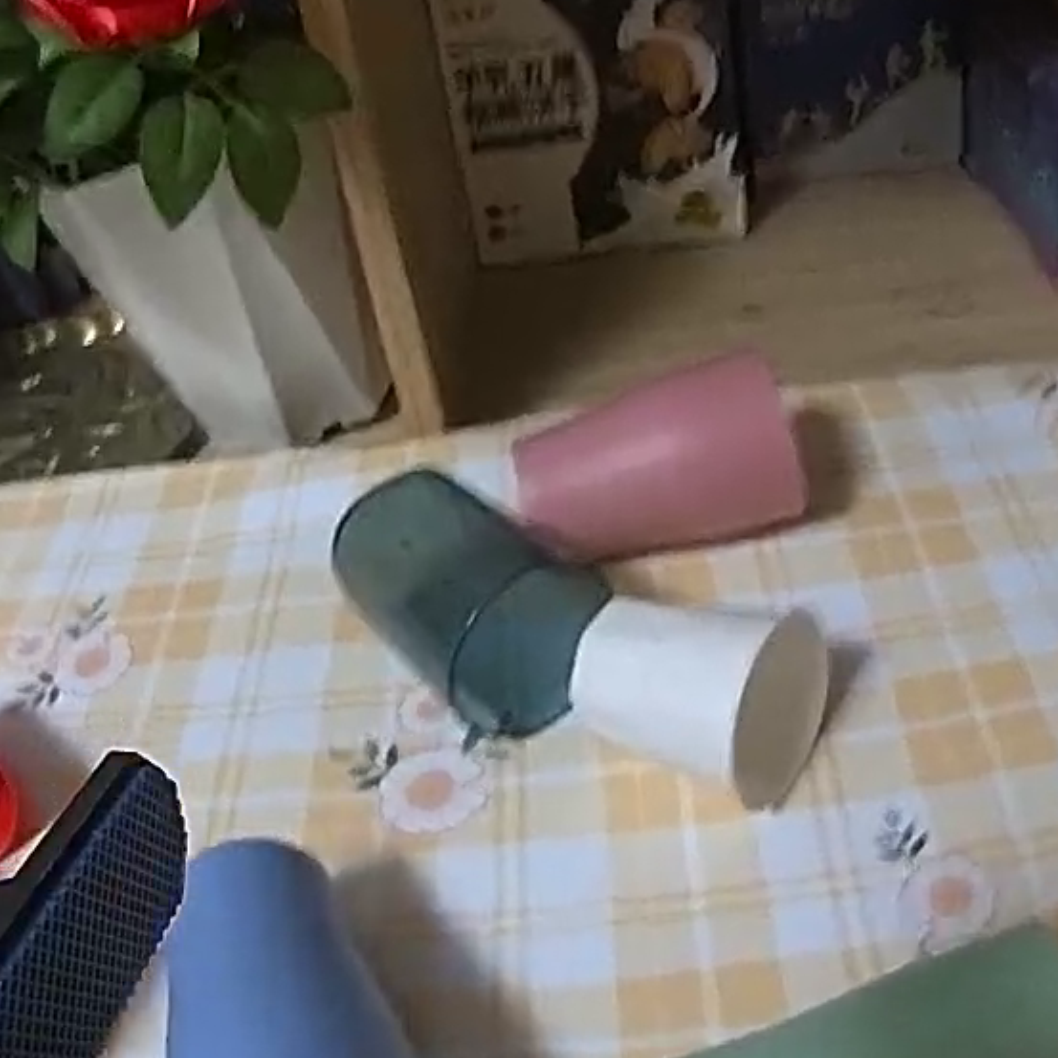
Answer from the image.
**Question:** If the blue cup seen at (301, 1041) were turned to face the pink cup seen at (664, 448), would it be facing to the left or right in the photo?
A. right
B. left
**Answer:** A

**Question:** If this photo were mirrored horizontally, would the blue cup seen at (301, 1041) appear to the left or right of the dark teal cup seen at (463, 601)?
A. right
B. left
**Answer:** A

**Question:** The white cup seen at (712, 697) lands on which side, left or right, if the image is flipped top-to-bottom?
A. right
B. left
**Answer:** A

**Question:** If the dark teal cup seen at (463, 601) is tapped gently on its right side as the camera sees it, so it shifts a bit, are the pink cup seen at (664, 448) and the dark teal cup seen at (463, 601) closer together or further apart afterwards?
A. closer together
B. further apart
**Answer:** B

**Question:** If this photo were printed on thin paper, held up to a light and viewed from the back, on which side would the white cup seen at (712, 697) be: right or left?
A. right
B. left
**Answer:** B

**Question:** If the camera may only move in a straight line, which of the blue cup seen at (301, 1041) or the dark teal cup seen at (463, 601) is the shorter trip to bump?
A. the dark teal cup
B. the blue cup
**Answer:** B

